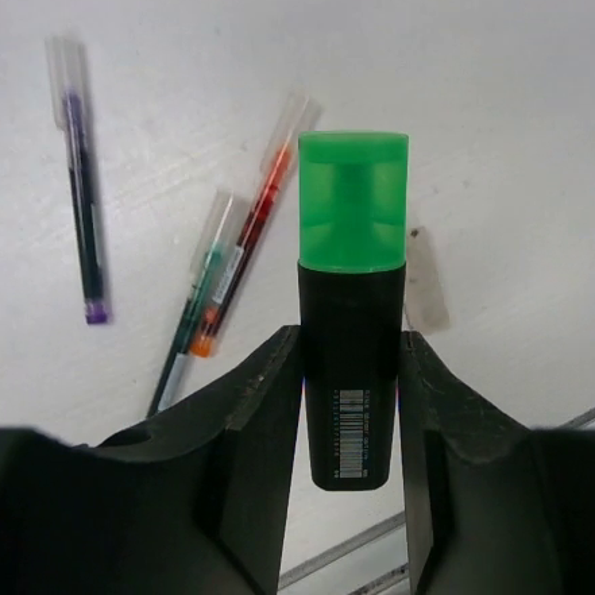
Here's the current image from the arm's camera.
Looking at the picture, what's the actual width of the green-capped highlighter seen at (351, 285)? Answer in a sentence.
The breadth of the green-capped highlighter seen at (351, 285) is about 1.0 inches.

